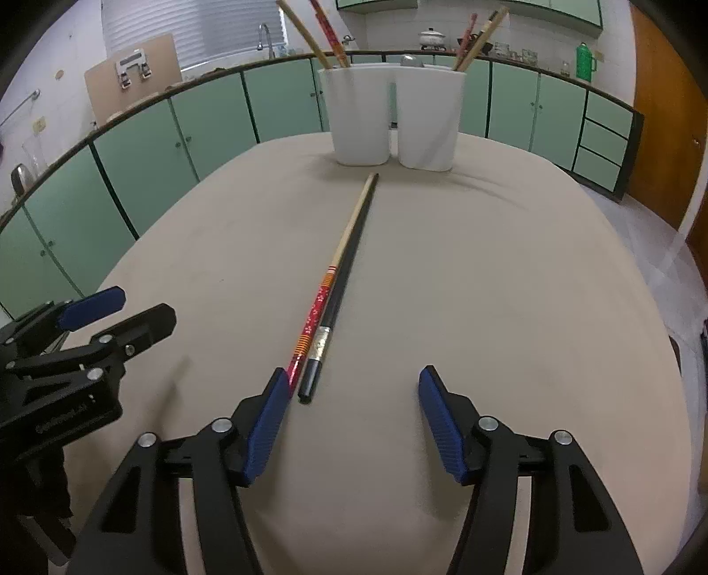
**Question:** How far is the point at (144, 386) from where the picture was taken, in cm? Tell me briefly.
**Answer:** The point at (144, 386) is at a depth of 12.7 cm.

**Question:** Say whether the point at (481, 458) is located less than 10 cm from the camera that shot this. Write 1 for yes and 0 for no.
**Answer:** 1

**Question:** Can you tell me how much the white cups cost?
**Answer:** No, I can't tell their price.

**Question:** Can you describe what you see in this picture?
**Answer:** A black gripper with blue pads is over a pale table in a kitchen with green cabinets, where two chopsticks lie in front of two white cups holding more sticks.

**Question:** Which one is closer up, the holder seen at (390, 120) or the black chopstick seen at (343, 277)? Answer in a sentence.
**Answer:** In this photo, of the holder seen at (390, 120) and the black chopstick seen at (343, 277), the one closer to the camera is the black chopstick.

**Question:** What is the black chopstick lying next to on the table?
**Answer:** The black chopstick is lying next to a light wooden chopstick with a red patterned section.

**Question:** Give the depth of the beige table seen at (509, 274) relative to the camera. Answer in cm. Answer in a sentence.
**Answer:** As far as I can tell, the beige table seen at (509, 274) is 15.7 cm from the camera.

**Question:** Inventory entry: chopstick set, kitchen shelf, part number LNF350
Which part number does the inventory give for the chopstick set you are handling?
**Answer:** The chopstick set's part number is LNF350.

